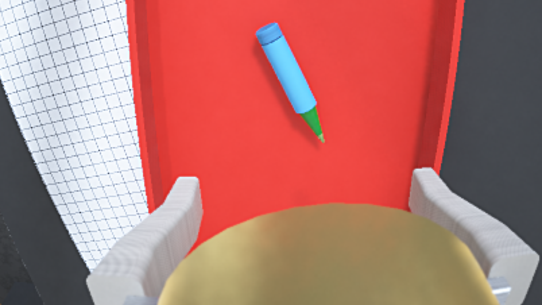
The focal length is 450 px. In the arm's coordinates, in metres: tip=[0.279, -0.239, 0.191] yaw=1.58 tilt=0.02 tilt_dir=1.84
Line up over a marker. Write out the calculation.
Marker: pixel (290, 76)
Spot straight below the gripper: (288, 83)
Error right in the image ≈ 0.001 m
Error up in the image ≈ 0.005 m
Image right, in the arm's axes = (cos(yaw), sin(yaw)) = (cos(1.58), sin(1.58)) = (-0.009, 1.000)
Image up, in the arm's axes = (-sin(yaw), cos(yaw)) = (-1.000, -0.009)
Move = error right * image right + error up * image up = 0.001 * (-0.009, 1.000) + 0.005 * (-1.000, -0.009) = (-0.005, 0.001) m
Target = tip + move = (0.279, -0.239) + (-0.005, 0.001) = (0.274, -0.238) m
Distance to move = sqrt((-0.005)^2 + 0.001^2) = 0.005 m
Lined up to begin with (within 0.02 m)? 0.005 < 0.02, so yes
